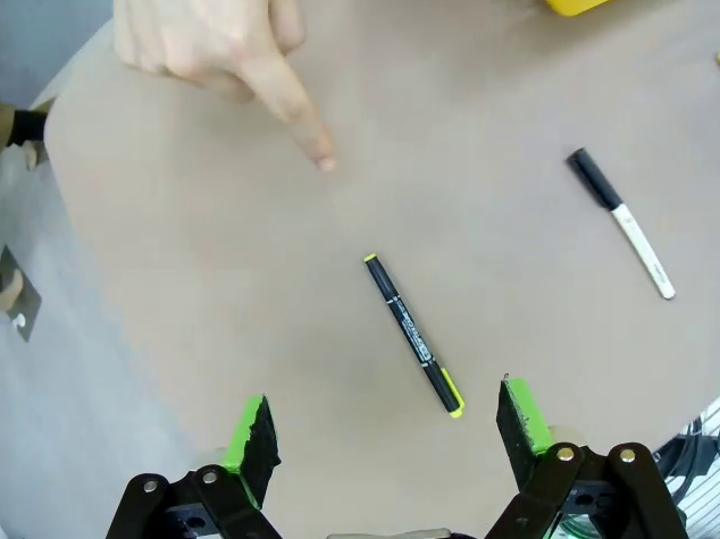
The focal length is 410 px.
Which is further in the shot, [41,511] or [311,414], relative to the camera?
[41,511]

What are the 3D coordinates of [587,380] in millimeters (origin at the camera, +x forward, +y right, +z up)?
(278, 176, -86)

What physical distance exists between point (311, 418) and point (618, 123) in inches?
13.08

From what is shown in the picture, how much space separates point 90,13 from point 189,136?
1712 millimetres

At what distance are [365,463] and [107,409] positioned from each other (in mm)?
1541

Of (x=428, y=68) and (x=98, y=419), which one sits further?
(x=98, y=419)

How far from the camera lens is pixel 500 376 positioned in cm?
28.7

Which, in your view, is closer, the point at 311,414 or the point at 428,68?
the point at 428,68

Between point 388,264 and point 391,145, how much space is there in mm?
85

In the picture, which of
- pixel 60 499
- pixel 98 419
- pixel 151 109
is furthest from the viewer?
pixel 60 499

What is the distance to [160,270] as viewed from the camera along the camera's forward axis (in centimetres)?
31.7

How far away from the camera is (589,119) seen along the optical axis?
260mm

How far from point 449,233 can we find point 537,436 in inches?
7.68

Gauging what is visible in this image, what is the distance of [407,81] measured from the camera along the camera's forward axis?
277mm

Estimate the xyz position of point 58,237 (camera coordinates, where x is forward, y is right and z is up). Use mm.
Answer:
(1326, -1195, 129)

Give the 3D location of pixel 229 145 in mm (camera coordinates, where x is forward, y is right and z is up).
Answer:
(299, -101, 96)

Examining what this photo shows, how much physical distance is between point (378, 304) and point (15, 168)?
193.4cm

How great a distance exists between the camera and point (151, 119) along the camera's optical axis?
1.007ft

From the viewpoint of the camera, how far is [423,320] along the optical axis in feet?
0.956

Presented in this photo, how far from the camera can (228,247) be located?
1.006 ft

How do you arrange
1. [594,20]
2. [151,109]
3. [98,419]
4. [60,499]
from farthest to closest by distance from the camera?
1. [60,499]
2. [98,419]
3. [151,109]
4. [594,20]

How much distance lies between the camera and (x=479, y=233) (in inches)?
11.03

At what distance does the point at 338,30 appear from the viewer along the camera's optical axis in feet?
0.918
